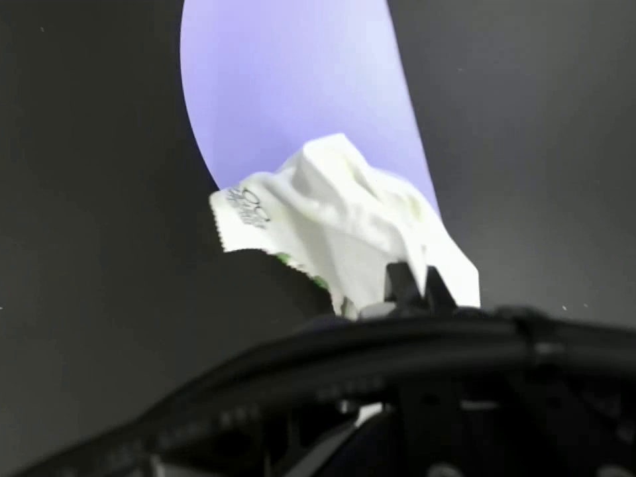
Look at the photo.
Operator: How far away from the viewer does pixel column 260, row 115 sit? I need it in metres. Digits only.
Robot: 0.272
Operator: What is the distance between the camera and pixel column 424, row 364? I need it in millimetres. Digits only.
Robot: 99
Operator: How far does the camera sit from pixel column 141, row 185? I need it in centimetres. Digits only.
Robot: 28.5
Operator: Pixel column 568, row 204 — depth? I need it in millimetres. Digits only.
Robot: 282
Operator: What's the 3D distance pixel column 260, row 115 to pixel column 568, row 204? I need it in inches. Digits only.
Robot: 7.3
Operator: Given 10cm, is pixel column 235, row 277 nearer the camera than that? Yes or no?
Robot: no
